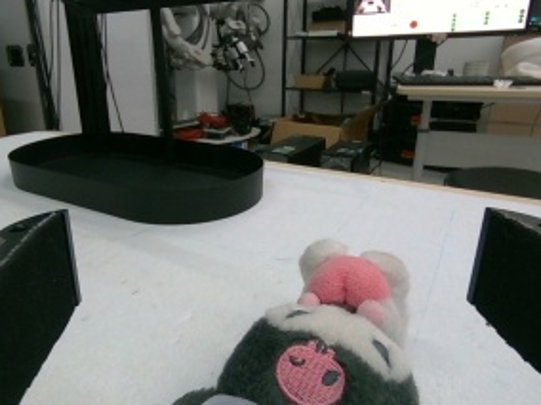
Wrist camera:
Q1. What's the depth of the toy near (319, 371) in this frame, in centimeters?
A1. Around 11.6 cm.

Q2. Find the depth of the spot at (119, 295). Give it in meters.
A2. Around 0.232 m.

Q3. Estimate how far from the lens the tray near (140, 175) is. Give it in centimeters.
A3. Around 44.7 cm.

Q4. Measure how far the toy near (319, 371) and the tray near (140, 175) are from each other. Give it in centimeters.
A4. Around 37.5 cm.

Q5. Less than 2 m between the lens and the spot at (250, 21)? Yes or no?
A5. No.

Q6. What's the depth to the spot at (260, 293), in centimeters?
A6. Around 24.0 cm.

